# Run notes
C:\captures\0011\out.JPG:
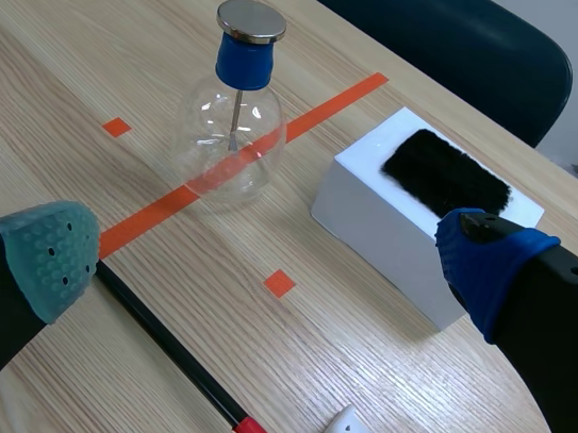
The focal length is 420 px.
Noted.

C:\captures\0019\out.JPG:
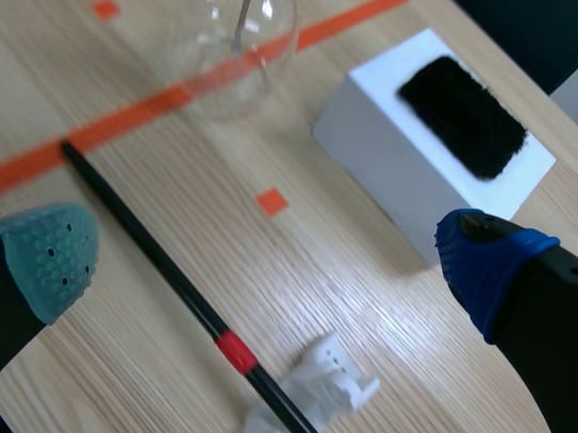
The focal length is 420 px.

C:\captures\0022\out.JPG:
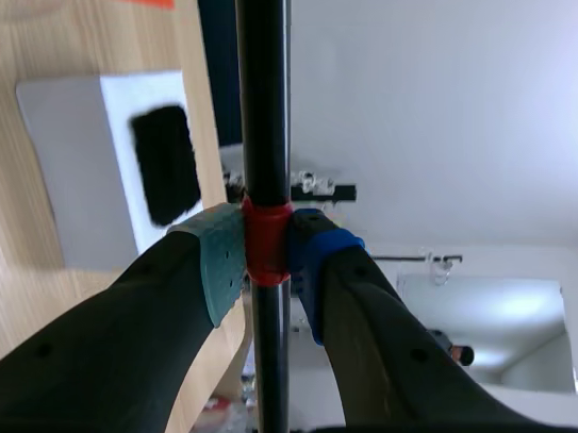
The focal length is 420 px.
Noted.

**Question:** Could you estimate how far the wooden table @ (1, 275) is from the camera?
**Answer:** 12.0in

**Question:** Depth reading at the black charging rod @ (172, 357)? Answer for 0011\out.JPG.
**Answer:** 11.0in

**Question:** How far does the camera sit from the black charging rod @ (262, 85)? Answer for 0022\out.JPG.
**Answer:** 4.1in

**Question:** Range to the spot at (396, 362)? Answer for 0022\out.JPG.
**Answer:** 2.5in

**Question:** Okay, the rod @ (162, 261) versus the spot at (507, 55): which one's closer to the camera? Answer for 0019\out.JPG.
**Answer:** The rod @ (162, 261)

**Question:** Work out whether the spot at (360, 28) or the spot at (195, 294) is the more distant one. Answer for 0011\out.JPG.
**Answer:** The spot at (360, 28)

